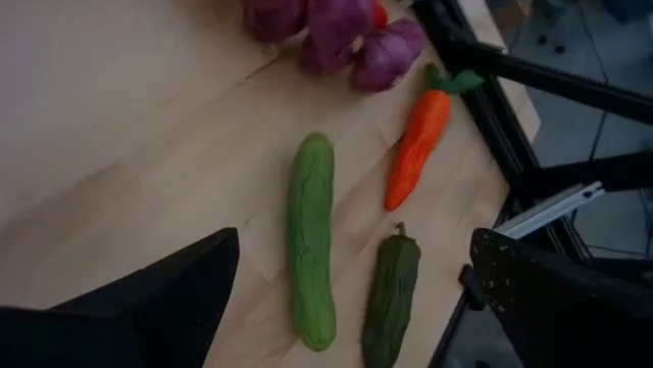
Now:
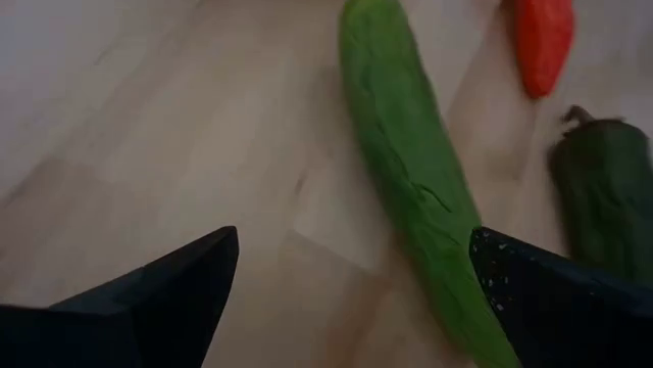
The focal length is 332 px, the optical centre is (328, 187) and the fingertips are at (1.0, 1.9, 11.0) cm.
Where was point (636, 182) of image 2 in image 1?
[405, 272]
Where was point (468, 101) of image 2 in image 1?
[351, 201]
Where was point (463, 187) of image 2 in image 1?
[326, 253]
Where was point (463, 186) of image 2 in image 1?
[326, 253]
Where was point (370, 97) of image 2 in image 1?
[301, 194]
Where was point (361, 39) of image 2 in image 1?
[308, 163]
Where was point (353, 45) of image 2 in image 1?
[302, 163]
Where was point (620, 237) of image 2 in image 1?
[389, 297]
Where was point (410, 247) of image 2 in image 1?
[292, 275]
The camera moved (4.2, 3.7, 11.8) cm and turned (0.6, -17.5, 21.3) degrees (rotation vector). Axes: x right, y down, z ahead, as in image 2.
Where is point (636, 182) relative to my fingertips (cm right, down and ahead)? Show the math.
Same point in image 1: (405, 272)
Lens distortion: small
Corrected for the turn = (405, 272) rotated by (-0.6, 17.5, -21.3) degrees = (554, 229)
Disparity in x = 554 - 636 = -82 px
Pixels from centre = 554 - 328 = 226 px
Depth = (focal length × move right - pixels from centre × move ahead) / disparity = (332 × 4.2 - 226 × 11.8) / (-82) = (1394.4 - 2666.8) / (-82) = -1272.4 / (-82) = 15.5 cm
Right of the camera ≈ 14.6 cm
Down from the camera ≈ -0.2 cm
From the fingertips = (right, down, depth) - fingertips = (14.6, -0.2, 15.5) - (1.0, 1.9, 11.0) = (13.6, -2.1, 4.5) cm
Would the fingertips close on that exact spot? no
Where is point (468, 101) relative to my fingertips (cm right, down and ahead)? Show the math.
Same point in image 1: (351, 201)
Lens distortion: small
Corrected for the turn = (351, 201) rotated by (-0.6, 17.5, -21.3) degrees = (461, 176)
Disparity in y = 176 - 101 = 75 px
Pixels from centre = 176 - 187 = -11 px
Depth = (focal length × move down - pixels from centre × move ahead) / disparity = (332 × 3.7 - (-11) × 11.8) / 75 = (1228.4 - (-129.8)) / 75 = 1358.2 / 75 = 18.1 cm
Right of the camera = (x - centre x) × depth / focal length = (468 - 328) × 18.1 / 332 = 7.6 cm
Down from the camera = (y - centre y) × depth / focal length = (101 - 187) × 18.1 / 332 = -4.7 cm
From the fingertips = (right, down, depth) - fingertips = (7.6, -4.7, 18.1) - (1.0, 1.9, 11.0) = (6.6, -6.6, 7.1) cm
Would the fingertips close on that exact spot? no
